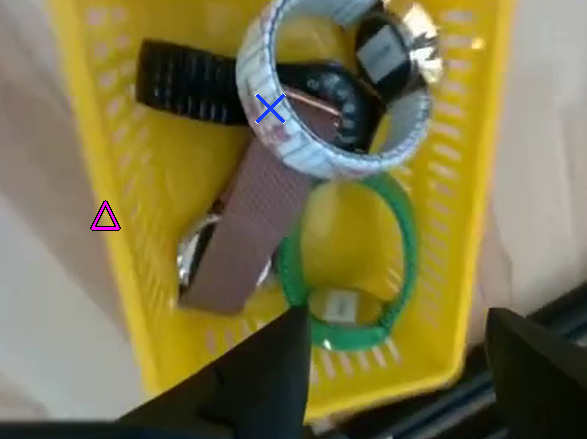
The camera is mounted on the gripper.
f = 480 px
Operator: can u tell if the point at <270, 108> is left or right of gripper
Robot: left
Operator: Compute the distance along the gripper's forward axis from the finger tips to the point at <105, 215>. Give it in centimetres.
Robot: approx. 1.8 centimeters
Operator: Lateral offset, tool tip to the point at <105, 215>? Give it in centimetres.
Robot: 7.3 centimeters left
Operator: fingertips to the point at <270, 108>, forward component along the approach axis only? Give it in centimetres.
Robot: approx. 3.6 centimeters
